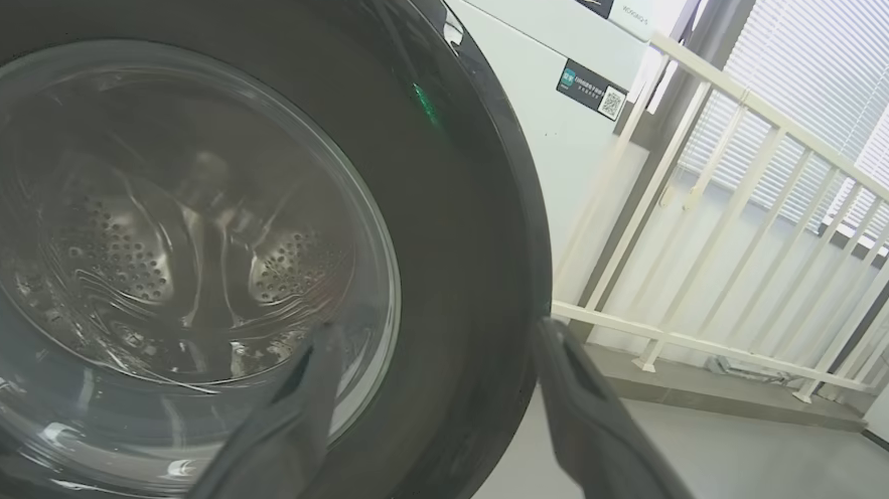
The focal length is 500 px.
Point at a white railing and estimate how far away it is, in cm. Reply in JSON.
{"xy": [784, 328], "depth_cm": 196.5}
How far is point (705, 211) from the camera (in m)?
1.611
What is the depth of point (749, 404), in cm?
185.7
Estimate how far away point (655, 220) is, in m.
1.596
